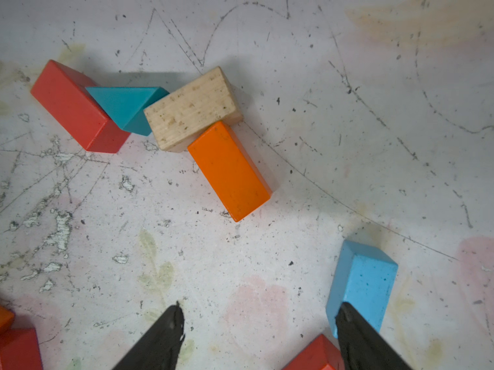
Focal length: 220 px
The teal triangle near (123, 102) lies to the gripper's left.
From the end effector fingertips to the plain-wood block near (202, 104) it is 123 millimeters.
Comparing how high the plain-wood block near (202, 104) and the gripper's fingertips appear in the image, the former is higher.
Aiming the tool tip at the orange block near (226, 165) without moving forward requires 22 millimeters left and 37 millimeters up.
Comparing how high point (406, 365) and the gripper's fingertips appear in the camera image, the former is lower.
